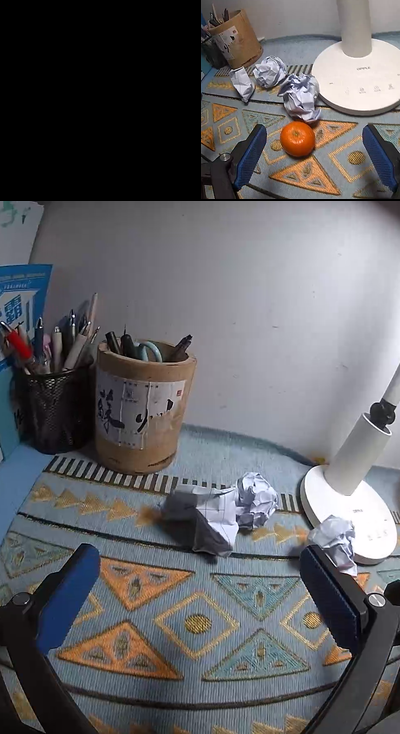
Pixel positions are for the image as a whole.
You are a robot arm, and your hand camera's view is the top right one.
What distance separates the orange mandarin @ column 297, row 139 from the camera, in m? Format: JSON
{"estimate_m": 0.150}
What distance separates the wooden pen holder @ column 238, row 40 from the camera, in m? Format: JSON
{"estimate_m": 0.278}
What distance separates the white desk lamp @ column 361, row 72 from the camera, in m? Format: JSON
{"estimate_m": 0.208}
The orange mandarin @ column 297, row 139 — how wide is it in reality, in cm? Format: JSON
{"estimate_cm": 3.9}
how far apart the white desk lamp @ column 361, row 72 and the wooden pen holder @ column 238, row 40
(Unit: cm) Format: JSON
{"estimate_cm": 25.1}
